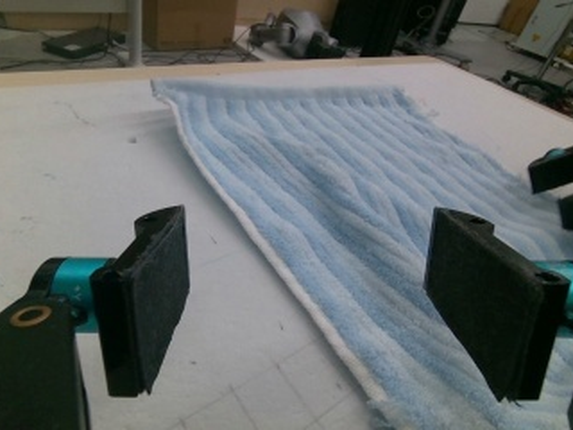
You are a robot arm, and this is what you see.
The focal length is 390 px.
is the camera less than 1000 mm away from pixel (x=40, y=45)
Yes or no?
no
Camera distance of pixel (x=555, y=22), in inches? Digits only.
134.9
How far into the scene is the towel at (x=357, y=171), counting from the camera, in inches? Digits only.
11.0
